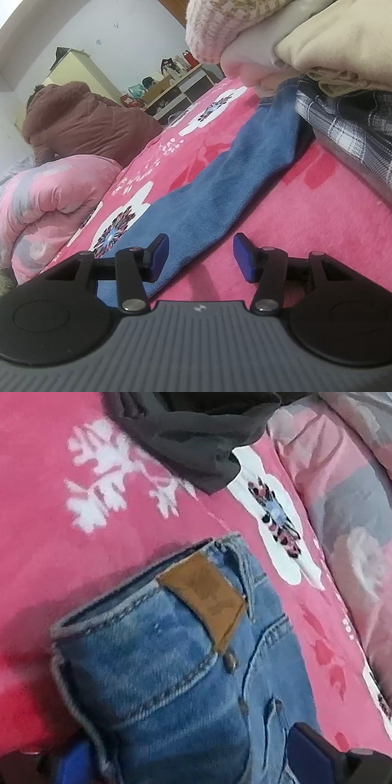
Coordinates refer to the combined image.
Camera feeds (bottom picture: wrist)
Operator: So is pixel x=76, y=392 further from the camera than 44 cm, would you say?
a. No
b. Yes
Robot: a
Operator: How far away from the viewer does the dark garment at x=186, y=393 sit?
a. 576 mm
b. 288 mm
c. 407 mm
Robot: b
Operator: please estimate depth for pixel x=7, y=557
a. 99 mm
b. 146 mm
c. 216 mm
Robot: b
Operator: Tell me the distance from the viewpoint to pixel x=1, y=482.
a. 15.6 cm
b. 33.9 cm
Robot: a
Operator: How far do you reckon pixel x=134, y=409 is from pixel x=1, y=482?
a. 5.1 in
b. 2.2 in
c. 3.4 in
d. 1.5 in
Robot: a
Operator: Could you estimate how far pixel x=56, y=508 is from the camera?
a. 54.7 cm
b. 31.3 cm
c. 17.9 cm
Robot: c
